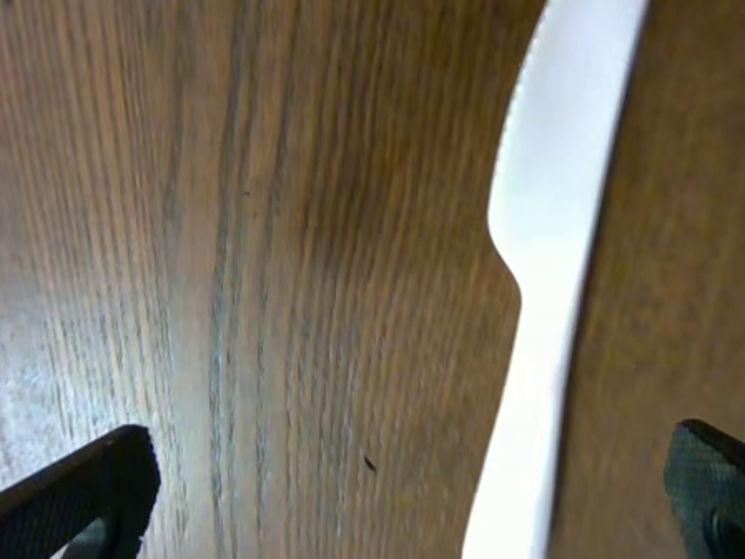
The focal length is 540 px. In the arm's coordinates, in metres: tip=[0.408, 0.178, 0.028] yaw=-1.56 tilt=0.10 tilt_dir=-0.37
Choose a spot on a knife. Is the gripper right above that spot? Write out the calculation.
Knife: at (564, 177)
Spot straight below the gripper: (407, 349)
Offset right in the image: about 0.033 m
Offset up in the image: about 0.042 m
Image right, in the arm's axes = (cos(yaw), sin(yaw)) = (cos(-1.56), sin(-1.56)) = (0.011, -1.000)
Image up, in the arm's axes = (-sin(yaw), cos(yaw)) = (1.000, 0.011)
Move = offset right * image right + offset up * image up = 0.033 * (0.011, -1.000) + 0.042 * (1.000, 0.011) = (0.042, -0.033) m
Target = tip + move = (0.408, 0.178) + (0.042, -0.033) = (0.450, 0.145) m
Distance to move = sqrt(0.042^2 + (-0.033)^2) = 0.053 m
Lined up (within 0.02 m)? 0.053 >= 0.02, so no
